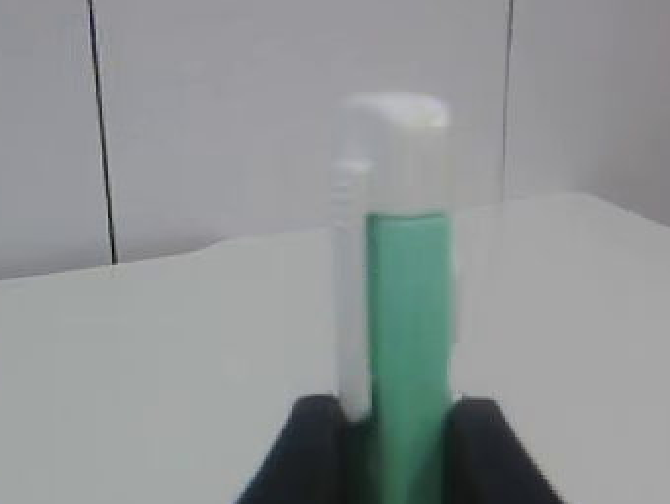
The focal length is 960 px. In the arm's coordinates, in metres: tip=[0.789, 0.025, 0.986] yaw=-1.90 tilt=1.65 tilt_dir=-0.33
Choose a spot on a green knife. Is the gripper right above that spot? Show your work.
Green knife: pixel (408, 428)
Going straight down, the gripper lands at: (398, 472)
Gap right in the picture: about 0.001 m
Gap up in the picture: about -0.005 m (as if seen from straight overhead; perspective puts the point's pixel above the landing spot)
Picture right, in the arm's axes = (cos(yaw), sin(yaw)) = (cos(-1.90), sin(-1.90)) = (-0.323, -0.946)
Picture up, in the arm's axes = (-sin(yaw), cos(yaw)) = (0.946, -0.323)
Move = gap right * picture right + gap up * picture up = 0.001 * (-0.323, -0.946) + (-0.005) * (0.946, -0.323) = (-0.005, 0.001) m
Goal = tip + move = (0.789, 0.025) + (-0.005, 0.001) = (0.784, 0.026) m
Length of the move = sqrt((-0.005)^2 + 0.001^2) = 0.005 m
Lined up (within 0.02 m)? 0.005 < 0.02, so yes
